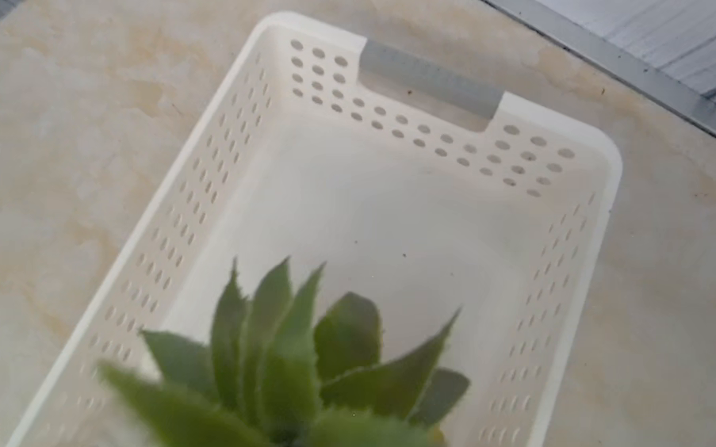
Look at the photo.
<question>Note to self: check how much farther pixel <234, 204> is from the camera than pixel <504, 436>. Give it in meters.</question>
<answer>0.054 m</answer>
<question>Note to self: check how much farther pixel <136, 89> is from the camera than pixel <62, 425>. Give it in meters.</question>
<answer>0.114 m</answer>
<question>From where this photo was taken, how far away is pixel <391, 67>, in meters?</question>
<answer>0.308 m</answer>
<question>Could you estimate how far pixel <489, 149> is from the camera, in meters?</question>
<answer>0.326 m</answer>
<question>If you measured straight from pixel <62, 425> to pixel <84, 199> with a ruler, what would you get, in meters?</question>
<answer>0.145 m</answer>
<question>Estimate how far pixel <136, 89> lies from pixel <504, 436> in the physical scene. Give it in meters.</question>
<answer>0.307 m</answer>
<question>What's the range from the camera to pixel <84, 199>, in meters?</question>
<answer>0.340 m</answer>
